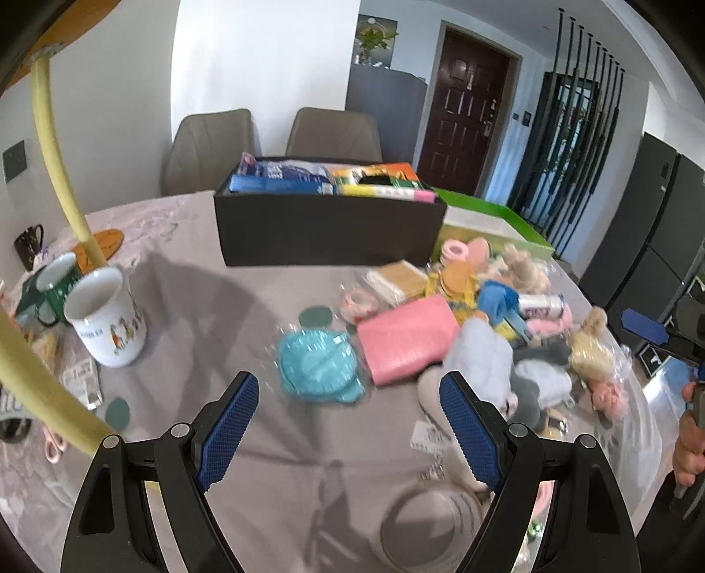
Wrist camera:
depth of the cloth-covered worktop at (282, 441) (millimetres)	207
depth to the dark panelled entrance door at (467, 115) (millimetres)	2471
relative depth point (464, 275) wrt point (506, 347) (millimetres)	143
